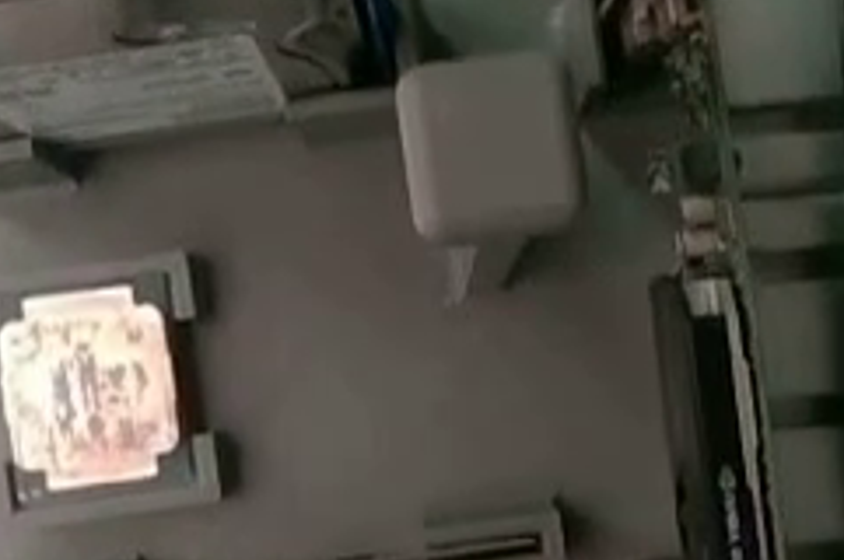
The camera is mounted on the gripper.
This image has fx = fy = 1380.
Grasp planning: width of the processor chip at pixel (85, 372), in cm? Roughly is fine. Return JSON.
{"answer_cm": 4}

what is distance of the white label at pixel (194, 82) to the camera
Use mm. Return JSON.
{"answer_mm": 296}

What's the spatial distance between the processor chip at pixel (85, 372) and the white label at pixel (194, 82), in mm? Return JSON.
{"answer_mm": 89}

